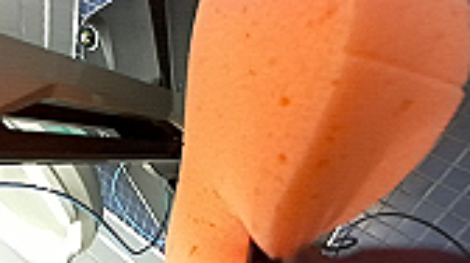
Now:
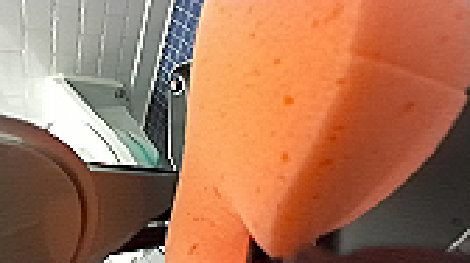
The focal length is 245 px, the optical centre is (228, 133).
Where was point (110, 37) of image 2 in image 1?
[0, 3]
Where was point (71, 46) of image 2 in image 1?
out of view
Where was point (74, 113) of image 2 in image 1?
out of view
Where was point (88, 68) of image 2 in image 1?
out of view
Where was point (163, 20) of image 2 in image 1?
out of view
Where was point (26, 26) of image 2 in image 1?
out of view
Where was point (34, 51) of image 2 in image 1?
out of view
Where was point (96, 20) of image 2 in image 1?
out of view
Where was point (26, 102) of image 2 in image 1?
out of view
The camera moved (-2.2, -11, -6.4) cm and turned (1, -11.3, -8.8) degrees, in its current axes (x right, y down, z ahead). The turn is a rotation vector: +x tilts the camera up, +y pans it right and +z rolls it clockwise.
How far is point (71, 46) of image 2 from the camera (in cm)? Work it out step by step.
Same point in image 1: out of view, so can't triangulate
Depth by eye: about 86.1 cm
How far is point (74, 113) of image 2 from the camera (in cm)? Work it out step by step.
Same point in image 1: out of view, so can't triangulate
Depth by eye: about 79.2 cm
